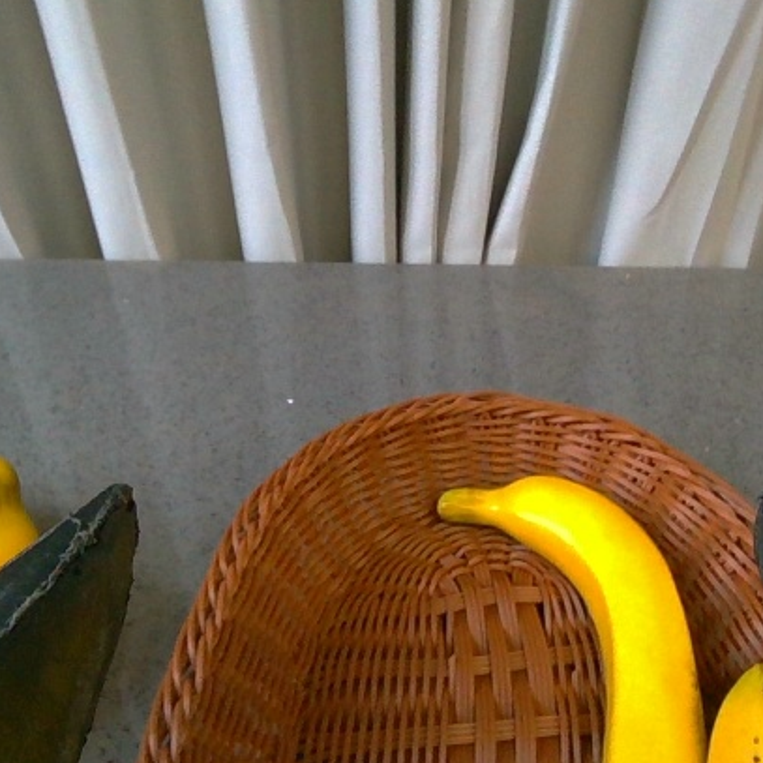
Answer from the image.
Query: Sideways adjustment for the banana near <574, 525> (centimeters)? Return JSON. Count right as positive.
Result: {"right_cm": 7.7}
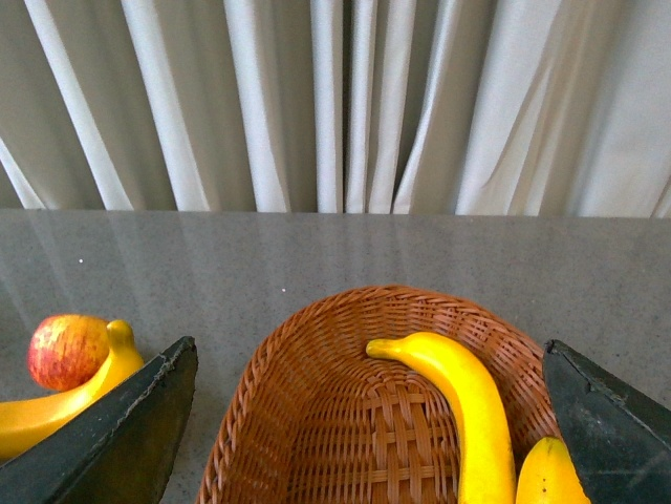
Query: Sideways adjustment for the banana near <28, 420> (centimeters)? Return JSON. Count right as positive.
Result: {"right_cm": -24.1}
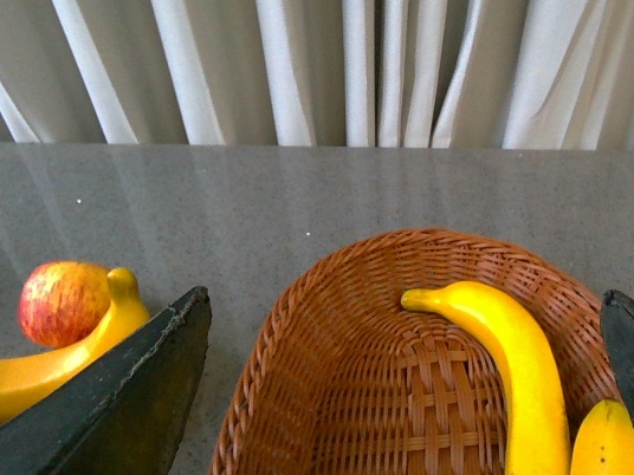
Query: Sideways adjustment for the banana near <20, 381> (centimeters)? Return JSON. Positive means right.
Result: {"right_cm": -24.1}
